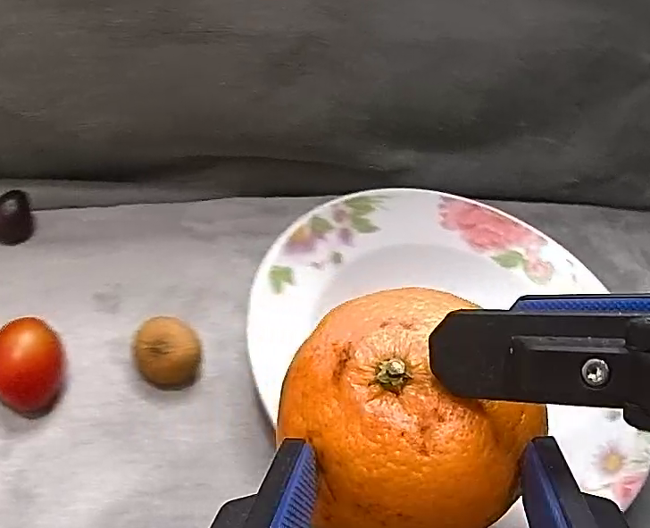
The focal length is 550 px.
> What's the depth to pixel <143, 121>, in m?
0.240m
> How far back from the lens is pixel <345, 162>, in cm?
29.3cm
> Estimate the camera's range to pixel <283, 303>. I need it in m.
0.213m
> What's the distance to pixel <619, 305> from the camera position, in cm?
10.4cm
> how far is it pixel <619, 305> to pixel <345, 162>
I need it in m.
0.206m
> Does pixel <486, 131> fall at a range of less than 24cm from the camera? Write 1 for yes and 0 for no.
0
